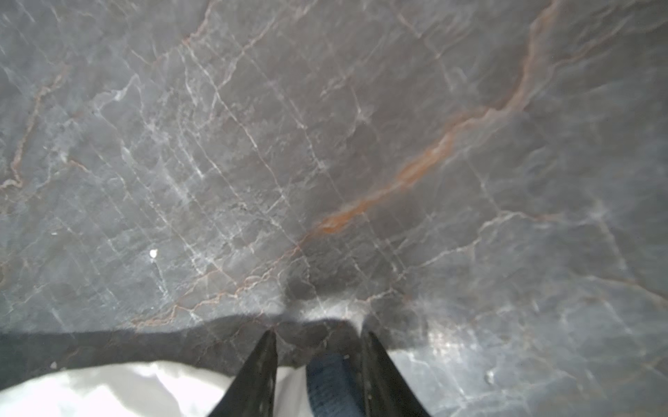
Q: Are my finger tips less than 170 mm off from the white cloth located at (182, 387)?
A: Yes.
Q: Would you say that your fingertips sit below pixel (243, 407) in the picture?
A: No.
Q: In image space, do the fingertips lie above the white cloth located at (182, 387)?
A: Yes.
